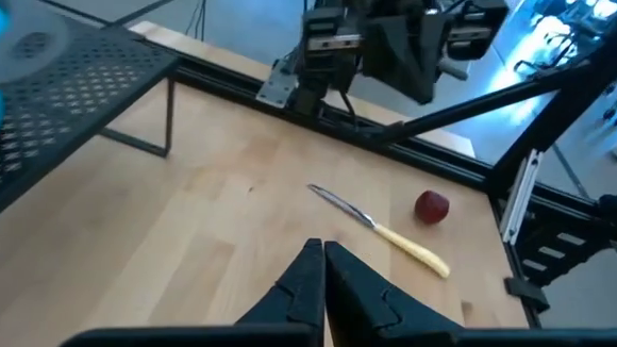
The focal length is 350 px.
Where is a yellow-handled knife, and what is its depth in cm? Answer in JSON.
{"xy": [410, 247], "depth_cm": 44.8}
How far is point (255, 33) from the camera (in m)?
2.921
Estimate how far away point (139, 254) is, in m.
0.351
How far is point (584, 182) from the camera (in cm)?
253.7
